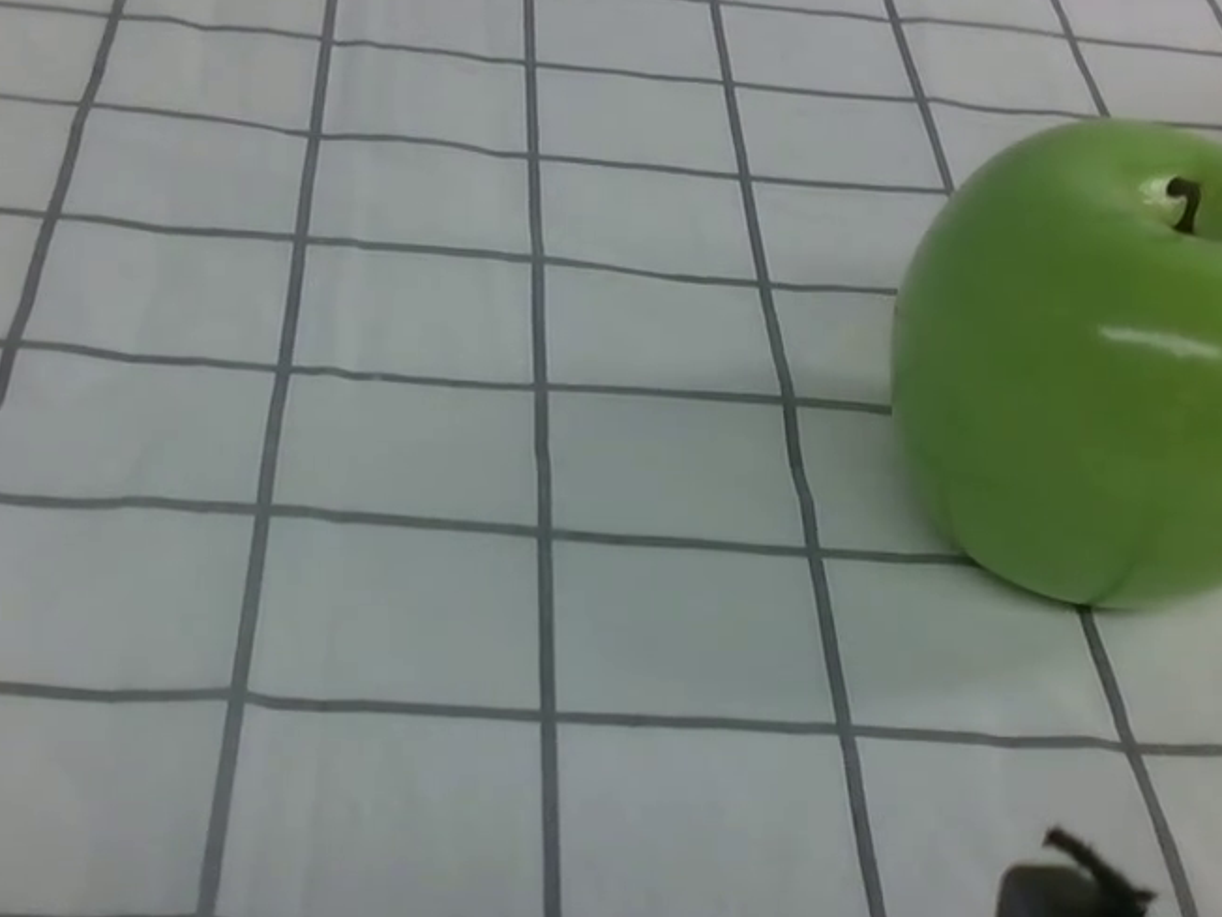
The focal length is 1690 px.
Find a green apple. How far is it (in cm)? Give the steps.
Location: (1146, 304)
Endpoints: (1069, 600), (1201, 137)
Size in pixels = √((1201 − 1069)² + (600 − 137)²) = 481 px
Real size ≈ 7.7 cm
Distance from the camera = focal length × real size ÷ size in pixels = 1690 × 7.7 ÷ 481 = 27.1 cm
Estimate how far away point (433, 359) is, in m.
0.32
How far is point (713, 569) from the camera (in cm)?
29.0
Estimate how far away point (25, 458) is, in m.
0.28
